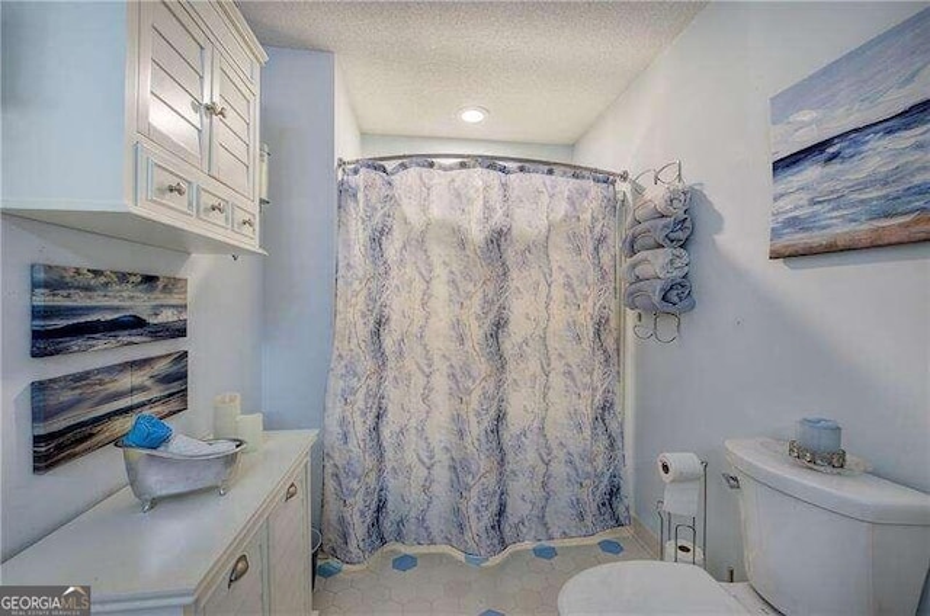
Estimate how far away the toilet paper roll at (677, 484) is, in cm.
138.0
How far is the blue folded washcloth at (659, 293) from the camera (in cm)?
162.3
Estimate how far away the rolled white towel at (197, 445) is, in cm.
97.9
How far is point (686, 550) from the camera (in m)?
1.42
